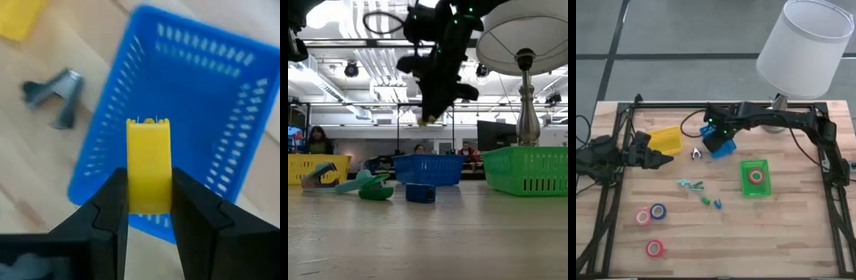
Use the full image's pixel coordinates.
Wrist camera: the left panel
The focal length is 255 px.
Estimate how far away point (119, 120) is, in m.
0.222
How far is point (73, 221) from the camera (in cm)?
6.4
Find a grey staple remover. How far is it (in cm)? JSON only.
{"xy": [53, 90], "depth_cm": 22.5}
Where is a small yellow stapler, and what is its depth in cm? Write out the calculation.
Pixel: (148, 162)
Edge pixels: (128, 167), (171, 166)
Span in the image = sqrt((171 - 128)^2 + (167 - 166)^2) = 43 px
Real span: about 1.6 cm
Distance from the camera = focal length * real span / span in the image = 255 * 1.6 / 43 = 9.5 cm
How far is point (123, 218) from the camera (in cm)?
7.7
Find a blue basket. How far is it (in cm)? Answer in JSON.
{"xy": [187, 123], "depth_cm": 22.9}
